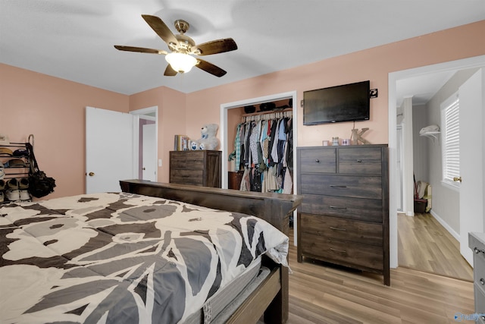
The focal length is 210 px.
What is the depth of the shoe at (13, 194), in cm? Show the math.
Edges: (5, 195), (19, 195)
Actual size across the line of sight ≈ 17.4 cm
Apparent size = 19 − 5 = 14 px
Distance from the camera = focal length × actual size / apparent size = 210 × 17.4 / 14 = 261.0 cm
